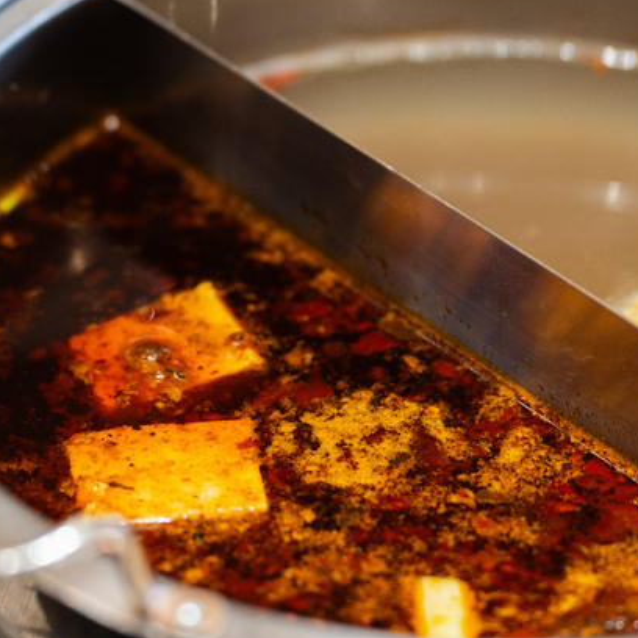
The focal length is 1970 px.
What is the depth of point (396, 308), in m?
0.542
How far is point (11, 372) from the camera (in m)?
0.521
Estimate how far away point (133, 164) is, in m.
0.587
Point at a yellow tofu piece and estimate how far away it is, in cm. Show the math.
Position in the image: (169, 471)
Opposite edges: (71, 471), (261, 471)
Apparent size = 261 - 71 = 190 px
Physical size: about 4.7 cm
Distance from the camera = focal length * physical size / apparent size = 1970 * 4.7 / 190 = 48.7 cm
